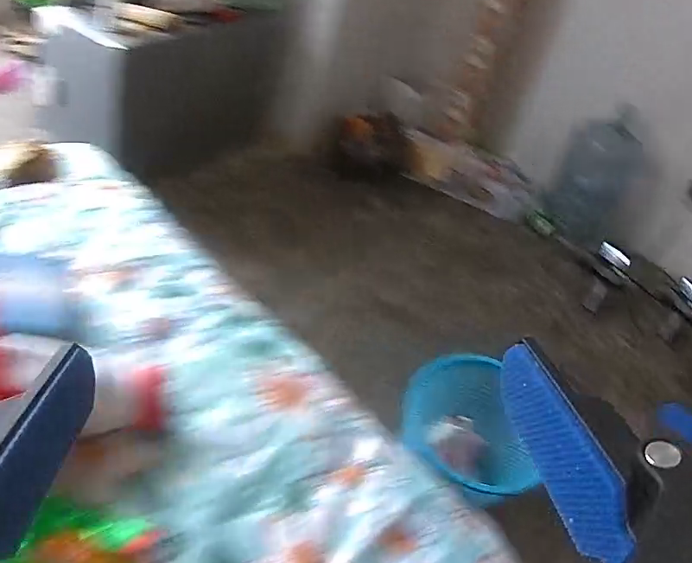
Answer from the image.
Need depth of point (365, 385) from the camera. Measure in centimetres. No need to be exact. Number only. 103
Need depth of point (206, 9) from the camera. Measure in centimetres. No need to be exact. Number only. 119
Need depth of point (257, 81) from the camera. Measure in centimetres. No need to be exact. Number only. 146
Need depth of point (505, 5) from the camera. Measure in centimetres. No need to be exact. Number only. 144
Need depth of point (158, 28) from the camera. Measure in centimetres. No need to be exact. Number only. 106
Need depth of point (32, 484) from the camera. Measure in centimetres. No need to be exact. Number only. 7
